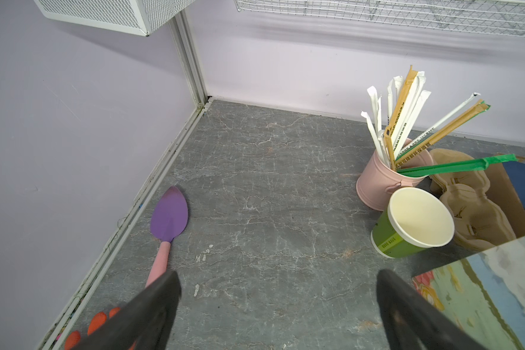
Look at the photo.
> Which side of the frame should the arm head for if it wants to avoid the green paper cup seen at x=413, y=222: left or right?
left
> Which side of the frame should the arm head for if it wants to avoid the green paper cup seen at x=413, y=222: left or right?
left
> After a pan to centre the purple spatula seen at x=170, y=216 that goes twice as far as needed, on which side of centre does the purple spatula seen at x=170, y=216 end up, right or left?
right
